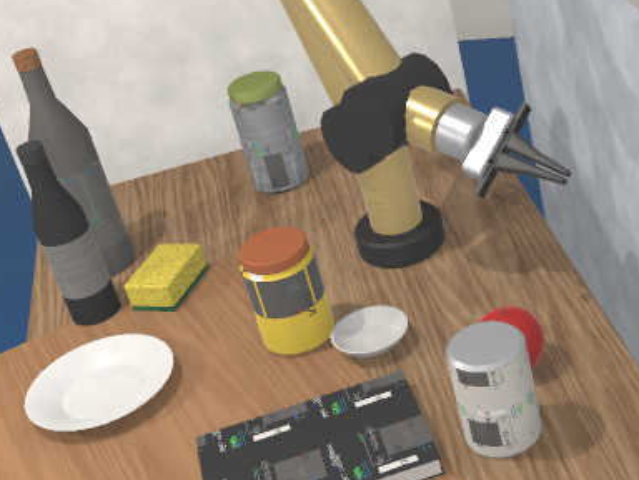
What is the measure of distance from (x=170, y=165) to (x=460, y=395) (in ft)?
2.775

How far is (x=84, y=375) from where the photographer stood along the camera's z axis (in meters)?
1.426

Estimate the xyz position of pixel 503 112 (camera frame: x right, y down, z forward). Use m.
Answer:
(0.187, -0.130, 1.250)

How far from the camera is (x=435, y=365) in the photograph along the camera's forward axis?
4.232 feet

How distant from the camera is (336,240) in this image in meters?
1.559

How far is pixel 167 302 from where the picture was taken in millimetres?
1499

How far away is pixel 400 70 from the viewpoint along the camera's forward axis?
1306mm

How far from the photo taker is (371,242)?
1466 millimetres

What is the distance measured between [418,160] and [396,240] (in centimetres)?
26.3

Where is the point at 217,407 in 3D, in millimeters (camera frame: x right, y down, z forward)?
(-107, 177, 1319)

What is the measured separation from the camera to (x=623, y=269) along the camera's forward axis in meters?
1.582

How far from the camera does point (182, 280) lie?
151.6 cm

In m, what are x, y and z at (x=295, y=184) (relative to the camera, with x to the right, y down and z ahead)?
(-0.033, -0.076, 1.698)

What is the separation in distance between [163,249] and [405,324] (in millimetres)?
378

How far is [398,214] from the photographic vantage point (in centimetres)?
145.4
